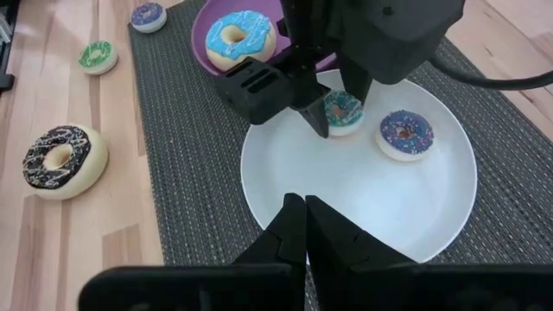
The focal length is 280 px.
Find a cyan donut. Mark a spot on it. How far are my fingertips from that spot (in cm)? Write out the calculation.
Where the fingertips would meet: pixel (304, 208), depth: about 10.9 cm
Cyan donut: pixel (345, 111), depth: about 26.7 cm
Ahead = object depth - fingertip depth = 26.7 - 10.9 = 15.8 cm
Right of the fingertips: about 5.4 cm
Down from the fingertips: about -6.5 cm
Total distance = sqrt(ahead^2 + right^2 + down^2) = sqrt(15.8^2 + 5.4^2 + (-6.5)^2) = 17.9 cm
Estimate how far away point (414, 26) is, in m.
0.14
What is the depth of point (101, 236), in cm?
27.0
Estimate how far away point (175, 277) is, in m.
0.04
